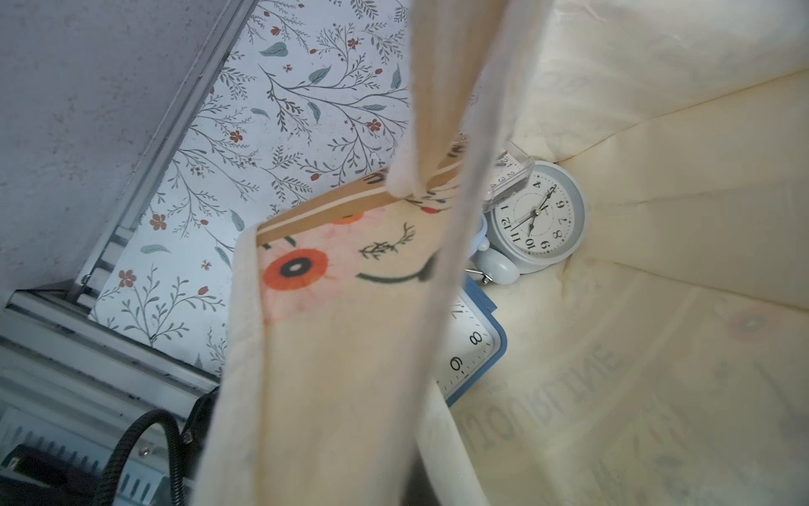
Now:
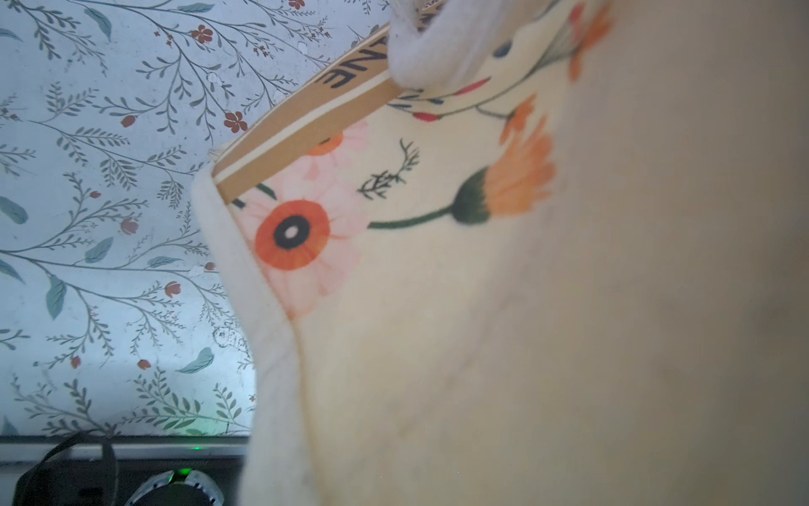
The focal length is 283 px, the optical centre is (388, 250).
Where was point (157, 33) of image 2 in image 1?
[346, 121]
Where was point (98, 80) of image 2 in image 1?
[304, 148]
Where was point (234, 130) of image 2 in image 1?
hidden
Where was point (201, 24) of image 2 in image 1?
[375, 118]
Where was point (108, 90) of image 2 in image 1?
[308, 155]
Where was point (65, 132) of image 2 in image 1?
[277, 178]
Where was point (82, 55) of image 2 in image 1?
[299, 131]
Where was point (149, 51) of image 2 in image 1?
[338, 133]
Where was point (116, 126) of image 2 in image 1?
[307, 179]
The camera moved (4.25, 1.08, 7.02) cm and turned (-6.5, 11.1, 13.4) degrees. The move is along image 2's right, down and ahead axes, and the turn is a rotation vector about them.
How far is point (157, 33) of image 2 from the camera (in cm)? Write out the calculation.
In image 1: (346, 121)
Lens distortion: small, but non-square pixels can throw off triangulation
Depth by eye ≈ 23.7 cm
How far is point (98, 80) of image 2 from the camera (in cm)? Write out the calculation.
In image 1: (304, 148)
Lens distortion: small, but non-square pixels can throw off triangulation
Depth by eye ≈ 22.5 cm
